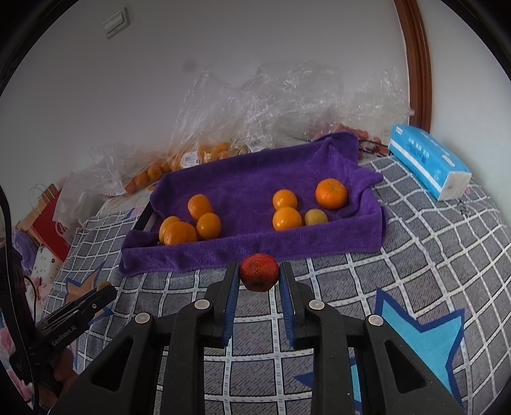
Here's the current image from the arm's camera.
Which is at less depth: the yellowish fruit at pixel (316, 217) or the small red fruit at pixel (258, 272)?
The small red fruit
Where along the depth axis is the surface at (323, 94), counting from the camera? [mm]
Around 279 mm
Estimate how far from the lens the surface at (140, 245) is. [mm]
Around 244 mm
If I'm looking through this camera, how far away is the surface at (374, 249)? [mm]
Around 183 mm
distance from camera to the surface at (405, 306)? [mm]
Around 131 mm
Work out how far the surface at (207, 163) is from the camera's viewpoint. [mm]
Around 356 mm
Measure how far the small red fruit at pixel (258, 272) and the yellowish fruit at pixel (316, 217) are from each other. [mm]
Around 124 mm
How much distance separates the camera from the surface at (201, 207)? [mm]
Around 256 mm
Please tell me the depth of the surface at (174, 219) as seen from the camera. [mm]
Around 253 mm
